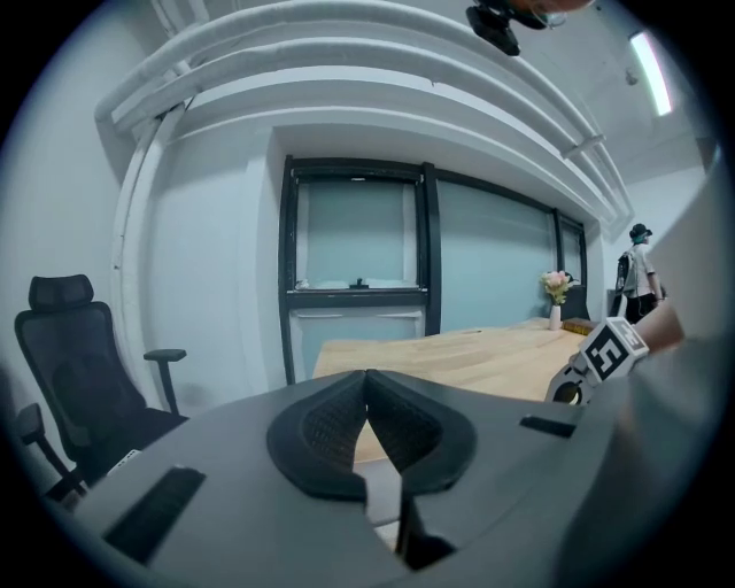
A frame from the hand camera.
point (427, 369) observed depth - 17.7 inches.
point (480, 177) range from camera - 41.9 inches.
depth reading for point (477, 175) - 41.1 inches.
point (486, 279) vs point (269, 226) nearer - Point (269, 226).
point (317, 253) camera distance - 40.6 inches.
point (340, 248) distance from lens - 41.2 inches.
